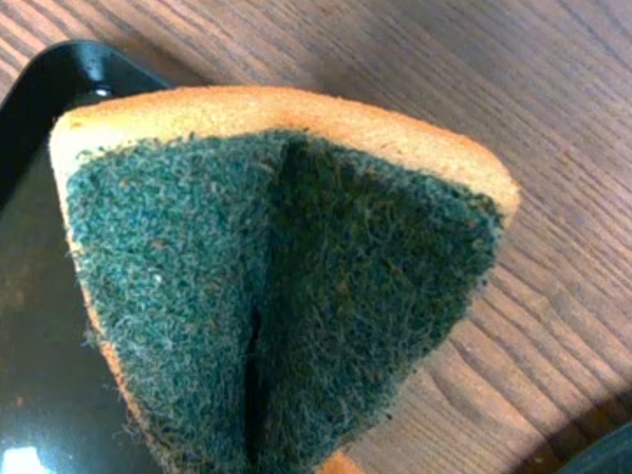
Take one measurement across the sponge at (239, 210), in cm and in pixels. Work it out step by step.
True span ≈ 4.4 cm
Edge pixels: (139, 97), (396, 389)
Span in pixels = √((396 - 139)² + (389 - 97)²) = 389 px
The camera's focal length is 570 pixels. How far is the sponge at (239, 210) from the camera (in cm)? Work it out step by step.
Distance from the camera = focal length · true span / span in pixels = 570 · 4.4 / 389 = 6.4 cm
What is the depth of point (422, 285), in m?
0.061
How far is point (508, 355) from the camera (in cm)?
27.4
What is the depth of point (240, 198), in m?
0.065
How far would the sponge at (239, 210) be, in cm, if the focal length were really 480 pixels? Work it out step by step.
Distance from the camera = focal length · true span / span in pixels = 480 · 4.4 / 389 = 5.4 cm
